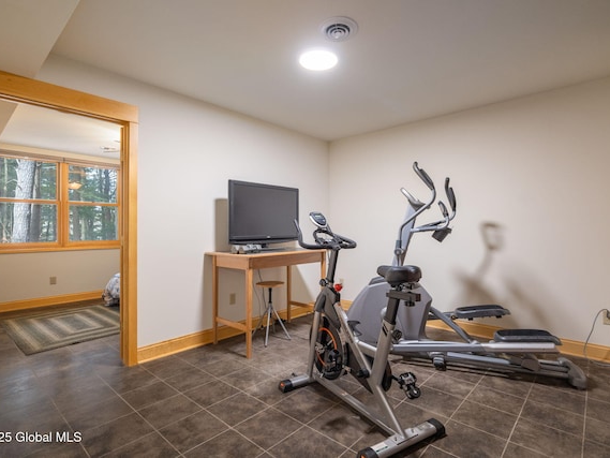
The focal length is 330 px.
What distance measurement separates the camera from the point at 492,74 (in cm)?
265

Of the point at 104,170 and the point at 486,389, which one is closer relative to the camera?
the point at 486,389

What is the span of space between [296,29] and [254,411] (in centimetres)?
240

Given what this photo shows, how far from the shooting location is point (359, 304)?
296cm

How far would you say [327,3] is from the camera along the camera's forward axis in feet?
5.96

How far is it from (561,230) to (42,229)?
6.80m

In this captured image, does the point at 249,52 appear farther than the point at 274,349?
No

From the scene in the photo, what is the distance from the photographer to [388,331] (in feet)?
5.80

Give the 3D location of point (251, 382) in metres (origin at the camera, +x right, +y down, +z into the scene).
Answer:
(-0.40, 1.14, 2.47)

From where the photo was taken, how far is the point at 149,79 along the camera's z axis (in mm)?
2832

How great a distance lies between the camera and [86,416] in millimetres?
2053

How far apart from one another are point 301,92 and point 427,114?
1476 millimetres

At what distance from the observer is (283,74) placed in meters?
2.69

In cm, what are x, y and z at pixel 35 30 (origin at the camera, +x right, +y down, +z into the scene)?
(-138, -102, 174)

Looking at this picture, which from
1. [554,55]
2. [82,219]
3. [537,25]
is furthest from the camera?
[82,219]

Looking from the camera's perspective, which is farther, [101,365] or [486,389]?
[101,365]

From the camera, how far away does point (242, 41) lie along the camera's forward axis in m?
2.21

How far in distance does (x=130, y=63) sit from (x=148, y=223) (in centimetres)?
126

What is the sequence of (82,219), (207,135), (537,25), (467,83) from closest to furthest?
(537,25)
(467,83)
(207,135)
(82,219)

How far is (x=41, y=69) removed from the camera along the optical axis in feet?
7.74

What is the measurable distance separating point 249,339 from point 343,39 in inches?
96.2

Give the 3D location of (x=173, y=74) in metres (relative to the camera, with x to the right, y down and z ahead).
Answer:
(-1.07, -1.25, 2.72)

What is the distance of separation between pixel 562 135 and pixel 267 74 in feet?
8.70
